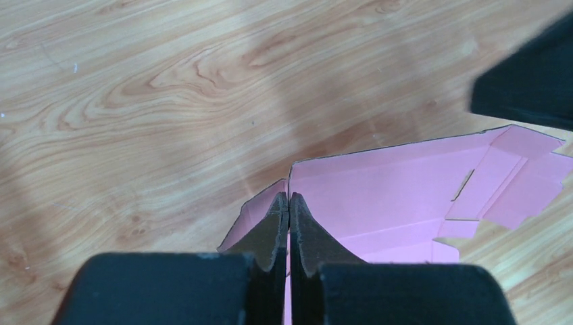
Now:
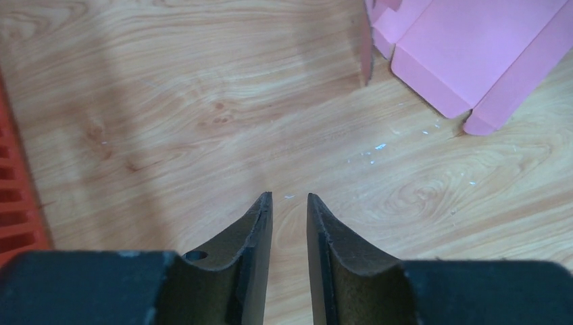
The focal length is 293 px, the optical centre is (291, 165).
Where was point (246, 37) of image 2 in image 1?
[154, 150]
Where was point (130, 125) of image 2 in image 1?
[51, 248]
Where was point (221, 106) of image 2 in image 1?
[137, 219]
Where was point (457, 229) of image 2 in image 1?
hidden
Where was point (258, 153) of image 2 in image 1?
hidden
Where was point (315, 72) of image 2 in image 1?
[223, 175]
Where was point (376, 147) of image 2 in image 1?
hidden
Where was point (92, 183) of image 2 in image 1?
[20, 308]
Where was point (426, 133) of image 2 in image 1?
hidden
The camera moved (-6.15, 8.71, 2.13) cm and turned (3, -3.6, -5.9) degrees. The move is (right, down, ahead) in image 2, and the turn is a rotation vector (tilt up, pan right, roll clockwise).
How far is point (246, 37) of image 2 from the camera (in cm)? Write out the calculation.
In image 1: (154, 150)
Lens distortion: small
Corrected for the turn = (154, 150) rotated by (-3, 3.6, 5.9) degrees = (178, 153)
Disparity in y = 153 − 37 = 116 px
Pixels from centre = 153 − 165 = -12 px
Depth = (focal length × move down − pixels from centre × move ahead) / disparity = (293 × 8.71 − (-12) × 2.13) / 116 = (2552.03 − (-25.56)) / 116 = 2577.59 / 116 = 22.2 cm
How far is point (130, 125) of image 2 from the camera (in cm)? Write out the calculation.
In image 1: (51, 248)
Lens distortion: small
Corrected for the turn = (51, 248) rotated by (-3, 3.6, 5.9) degrees = (70, 237)
Disparity in y = 237 − 125 = 112 px
Pixels from centre = 237 − 165 = 72 px
Depth = (focal length × move down − pixels from centre × move ahead) / disparity = (293 × 8.71 − 72 × 2.13) / 112 = (2552.03 − 153.36) / 112 = 2398.67 / 112 = 21.4 cm
